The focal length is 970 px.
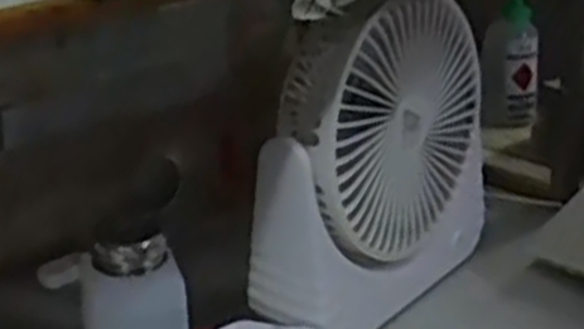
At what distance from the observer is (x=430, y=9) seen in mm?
584

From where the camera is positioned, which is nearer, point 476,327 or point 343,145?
point 343,145

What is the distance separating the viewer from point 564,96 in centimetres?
86.1

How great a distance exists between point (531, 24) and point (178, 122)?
387 mm

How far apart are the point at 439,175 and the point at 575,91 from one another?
29.1 cm

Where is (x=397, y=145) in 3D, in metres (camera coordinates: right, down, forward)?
(0.065, -0.012, 0.592)

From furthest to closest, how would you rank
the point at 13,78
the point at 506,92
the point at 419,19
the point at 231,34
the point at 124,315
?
the point at 506,92, the point at 419,19, the point at 124,315, the point at 231,34, the point at 13,78

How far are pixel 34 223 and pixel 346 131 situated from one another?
302mm

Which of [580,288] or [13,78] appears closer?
[13,78]

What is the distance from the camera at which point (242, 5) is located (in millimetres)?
422

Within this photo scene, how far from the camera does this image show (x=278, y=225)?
55.9 centimetres

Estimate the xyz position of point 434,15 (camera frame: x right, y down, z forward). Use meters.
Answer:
(0.087, -0.091, 0.589)

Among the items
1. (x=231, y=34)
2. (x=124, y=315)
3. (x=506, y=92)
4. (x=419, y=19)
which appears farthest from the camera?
(x=506, y=92)

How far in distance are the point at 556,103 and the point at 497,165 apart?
77 mm

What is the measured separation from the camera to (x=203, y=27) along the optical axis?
414 millimetres

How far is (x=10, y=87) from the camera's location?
13.49 inches

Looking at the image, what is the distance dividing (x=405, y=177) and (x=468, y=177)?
86 mm

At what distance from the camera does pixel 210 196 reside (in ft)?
2.47

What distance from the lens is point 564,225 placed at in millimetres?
674

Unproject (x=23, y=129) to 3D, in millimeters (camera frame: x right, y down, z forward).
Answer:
(-192, -25, 701)

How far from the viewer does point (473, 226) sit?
697mm

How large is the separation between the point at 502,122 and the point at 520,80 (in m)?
0.05

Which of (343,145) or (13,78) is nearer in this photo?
(13,78)
